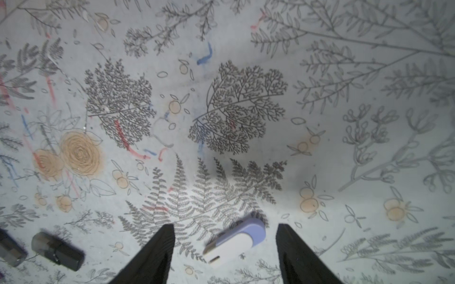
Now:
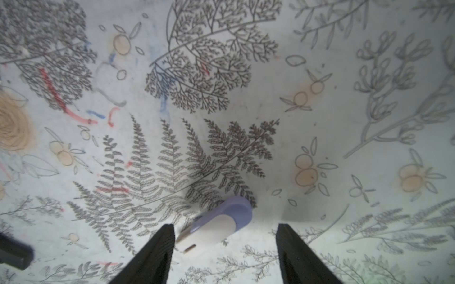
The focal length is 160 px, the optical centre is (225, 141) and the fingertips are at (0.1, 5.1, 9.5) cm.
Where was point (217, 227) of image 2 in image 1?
[237, 242]
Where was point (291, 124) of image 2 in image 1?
[295, 164]
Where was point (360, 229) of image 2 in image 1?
[355, 250]
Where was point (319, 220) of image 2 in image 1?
[320, 241]
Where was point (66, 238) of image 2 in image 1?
[113, 245]
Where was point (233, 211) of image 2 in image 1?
[250, 230]
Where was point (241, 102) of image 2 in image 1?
[258, 148]
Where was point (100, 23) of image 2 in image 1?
[161, 93]
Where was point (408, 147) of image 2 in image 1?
[389, 185]
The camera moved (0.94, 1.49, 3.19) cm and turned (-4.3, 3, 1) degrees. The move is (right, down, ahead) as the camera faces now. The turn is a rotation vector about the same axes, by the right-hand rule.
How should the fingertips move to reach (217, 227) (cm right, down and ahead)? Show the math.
In image 1: (237, 242)
Lens distortion: small, but non-square pixels can throw off triangulation
Estimated depth ~ 10.2 cm
Right of the camera ~ -0.5 cm
Down from the camera ~ 5.1 cm
Offset = (right, down, depth) - fingertips = (-0.5, 5.1, 10.2) - (0.1, 5.1, 9.5) = (-0.6, 0.0, 0.7) cm
Between the fingers? maybe
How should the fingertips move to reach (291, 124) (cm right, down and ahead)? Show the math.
In image 1: (295, 164)
Lens distortion: small
With the camera's turn undone = (295, 164) rotated by (4.3, -3, -1) degrees = (285, 150)
Parallax in y = 150 - 124 = 26 px
Pixels from centre = 150 - 141 = 9 px
Depth = (focal length * move down - pixels from centre * move ahead) / parallax = (160 * 1.49 - 9 * 3.19) / 26 = (238.4 - 28.71) / 26 = 209.69 / 26 = 8.1 cm
Right of the camera = (x - centre x) * depth / focal length = (291 - 225) * 8.1 / 160 = 3.3 cm
Down from the camera = (y - centre y) * depth / focal length = (124 - 141) * 8.1 / 160 = -0.9 cm
Offset = (right, down, depth) - fingertips = (3.3, -0.9, 8.1) - (0.1, 5.1, 9.5) = (3.2, -6.0, -1.4) cm
Between the fingers? no
